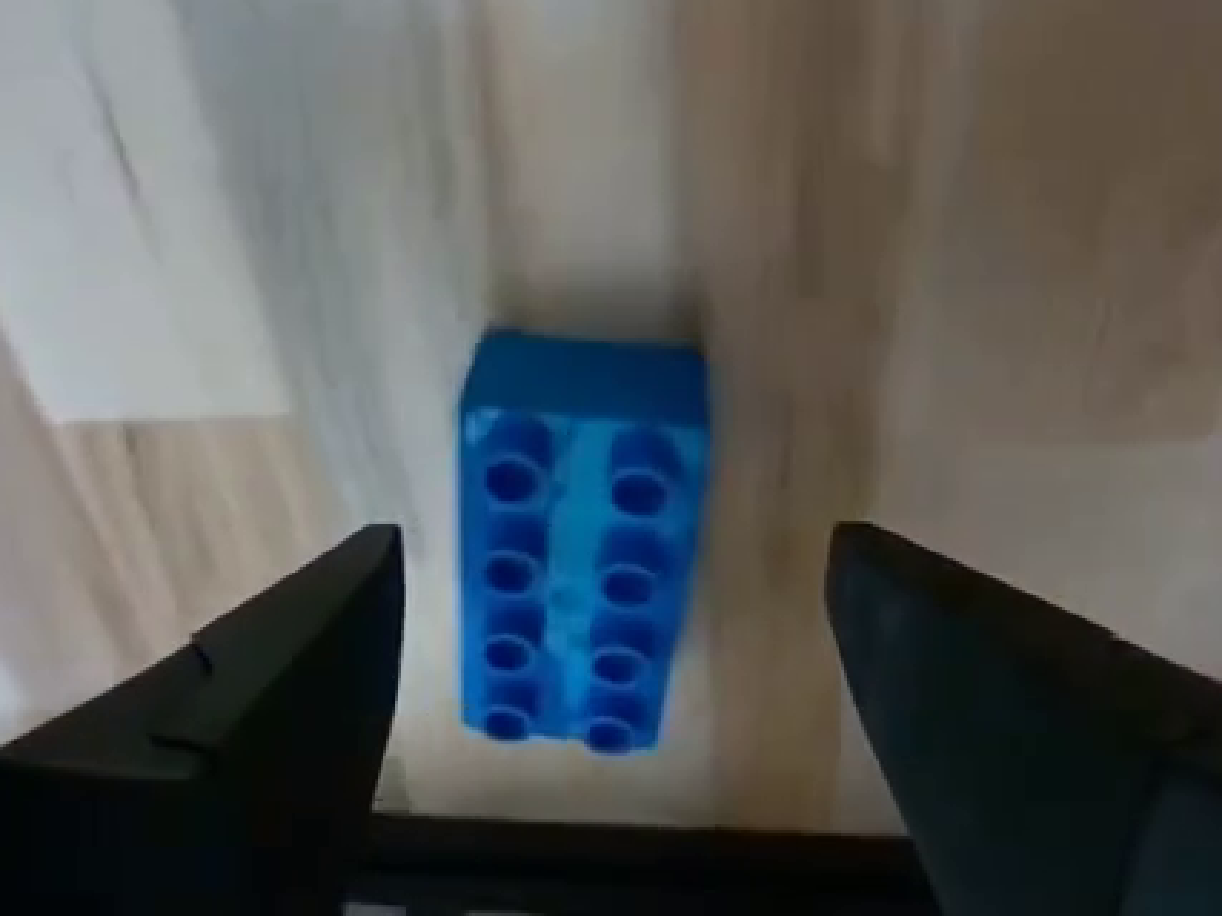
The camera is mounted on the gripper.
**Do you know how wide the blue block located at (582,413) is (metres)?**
0.031

